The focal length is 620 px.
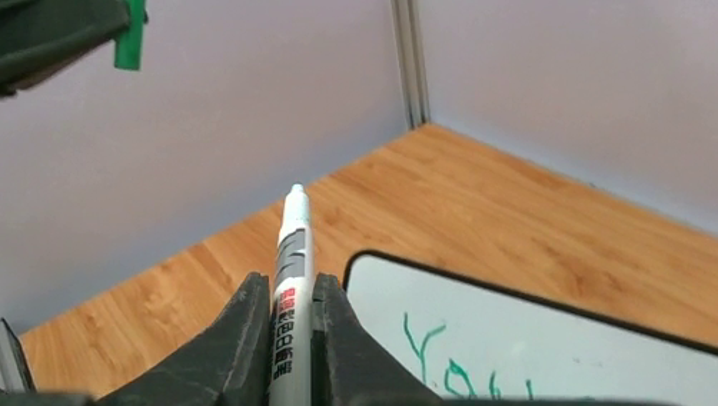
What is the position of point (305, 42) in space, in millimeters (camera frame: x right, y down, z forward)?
(-81, -238, 910)

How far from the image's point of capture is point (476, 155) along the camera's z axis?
3.106 feet

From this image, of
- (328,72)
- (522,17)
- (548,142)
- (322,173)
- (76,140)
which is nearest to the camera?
(76,140)

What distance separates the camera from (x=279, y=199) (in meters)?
0.97

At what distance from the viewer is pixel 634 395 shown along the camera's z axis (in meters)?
0.37

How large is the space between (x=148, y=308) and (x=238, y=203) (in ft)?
0.77

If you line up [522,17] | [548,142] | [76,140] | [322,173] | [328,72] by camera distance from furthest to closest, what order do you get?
[322,173], [328,72], [548,142], [522,17], [76,140]

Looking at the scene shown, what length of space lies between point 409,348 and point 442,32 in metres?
0.63

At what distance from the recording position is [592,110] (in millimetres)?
800

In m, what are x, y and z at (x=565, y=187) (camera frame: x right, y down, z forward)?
(0.275, -0.020, 0.839)

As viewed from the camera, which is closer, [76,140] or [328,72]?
[76,140]

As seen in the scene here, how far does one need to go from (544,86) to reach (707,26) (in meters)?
0.23

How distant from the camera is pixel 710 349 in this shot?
13.97 inches

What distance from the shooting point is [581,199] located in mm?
814

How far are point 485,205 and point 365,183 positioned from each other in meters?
0.19

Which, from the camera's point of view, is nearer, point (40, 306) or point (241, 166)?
point (40, 306)

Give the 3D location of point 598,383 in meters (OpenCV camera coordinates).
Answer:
(0.145, 0.110, 0.382)

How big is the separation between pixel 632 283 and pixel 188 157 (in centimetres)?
58.8

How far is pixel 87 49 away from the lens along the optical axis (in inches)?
9.67

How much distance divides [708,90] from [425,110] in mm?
477

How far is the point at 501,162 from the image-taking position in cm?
91.5

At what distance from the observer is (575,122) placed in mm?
830
